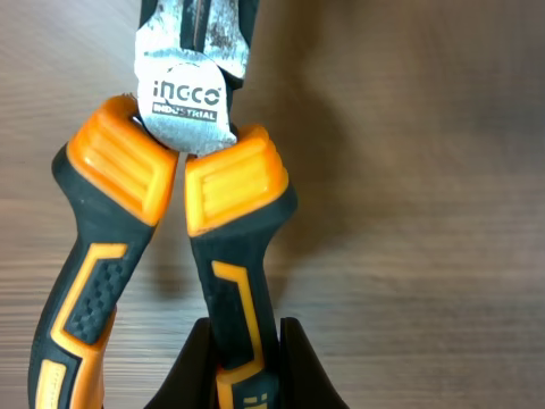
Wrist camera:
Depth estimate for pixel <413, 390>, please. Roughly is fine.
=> 13 centimetres.
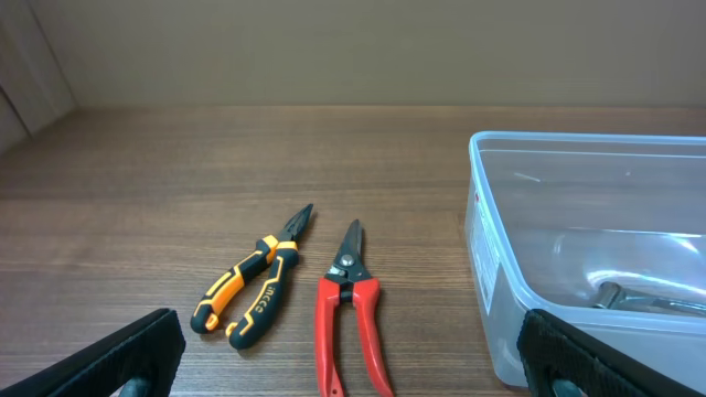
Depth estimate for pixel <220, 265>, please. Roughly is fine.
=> 33 centimetres.
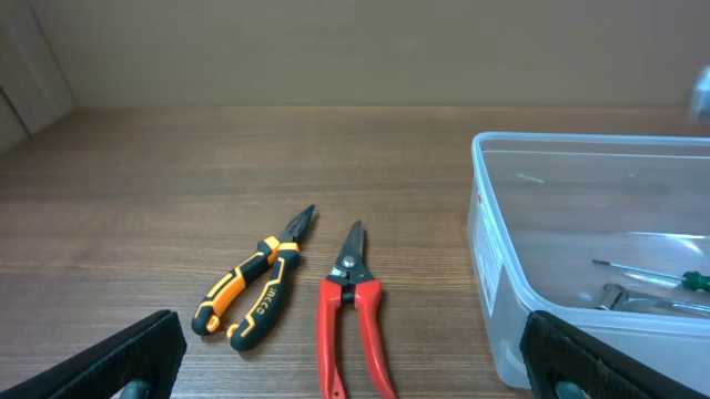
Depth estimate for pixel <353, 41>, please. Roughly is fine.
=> 55 centimetres.
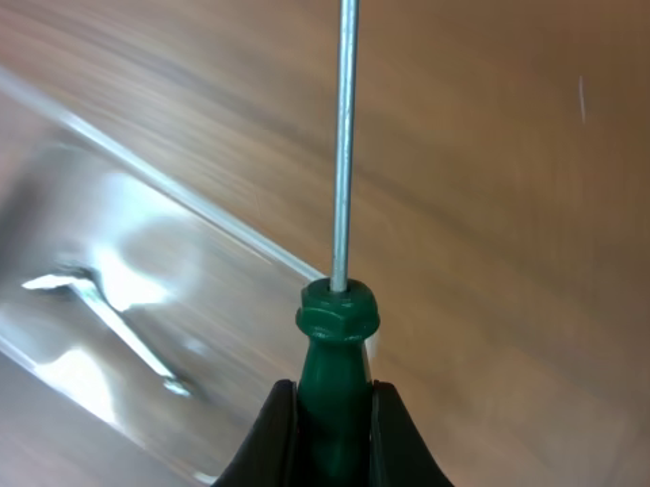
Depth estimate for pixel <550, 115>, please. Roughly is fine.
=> 30 centimetres.
